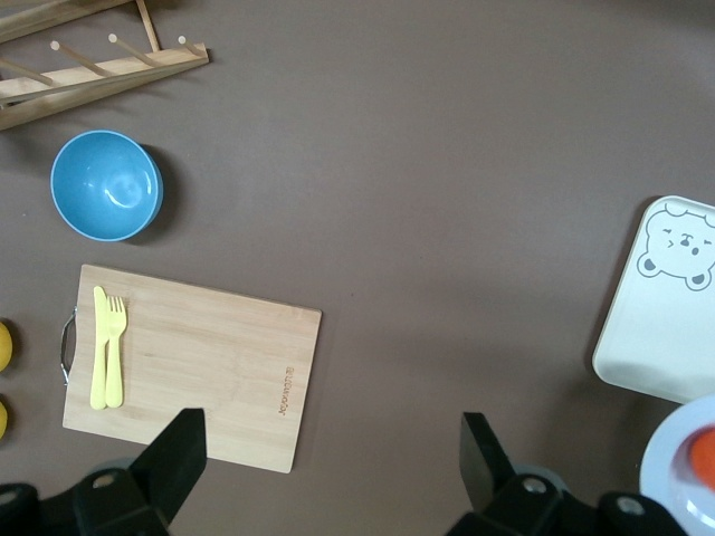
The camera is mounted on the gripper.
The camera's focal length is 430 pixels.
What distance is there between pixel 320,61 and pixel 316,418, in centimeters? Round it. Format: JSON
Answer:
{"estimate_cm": 48}
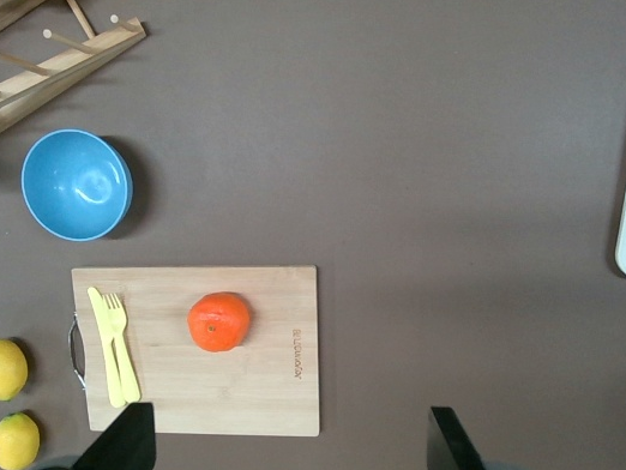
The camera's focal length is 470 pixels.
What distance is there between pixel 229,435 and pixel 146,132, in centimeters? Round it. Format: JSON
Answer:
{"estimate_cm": 43}
